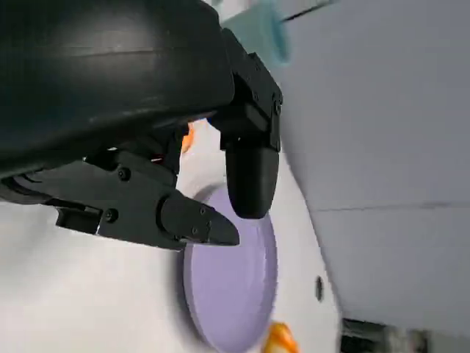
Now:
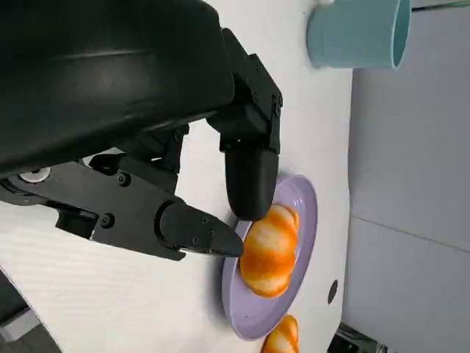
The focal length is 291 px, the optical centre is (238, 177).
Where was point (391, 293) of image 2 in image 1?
[373, 272]
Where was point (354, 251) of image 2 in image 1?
[326, 243]
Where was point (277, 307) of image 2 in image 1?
[256, 314]
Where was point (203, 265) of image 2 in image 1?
[162, 290]
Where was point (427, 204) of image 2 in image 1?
[370, 176]
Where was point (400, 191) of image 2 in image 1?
[345, 172]
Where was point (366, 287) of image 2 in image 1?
[350, 274]
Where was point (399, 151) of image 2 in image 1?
[330, 137]
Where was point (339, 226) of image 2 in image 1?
[303, 222]
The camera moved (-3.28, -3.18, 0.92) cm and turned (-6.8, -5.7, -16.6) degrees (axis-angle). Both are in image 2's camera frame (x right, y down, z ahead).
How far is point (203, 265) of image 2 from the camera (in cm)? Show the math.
Same point in image 1: (162, 290)
Lens distortion: small
With the camera's turn undone = (162, 290) rotated by (6.8, 5.7, 16.6) degrees = (171, 230)
Disparity in y = 230 - 265 = -35 px
Pixels from centre = 230 - 177 = 53 px
Depth = (focal length · move down - pixels from centre · move ahead) / disparity = (291 · (-3.18) - 53 · 0.92) / (-35) = (-925.38 - 48.76) / (-35) = -974.14 / (-35) = 27.8 cm
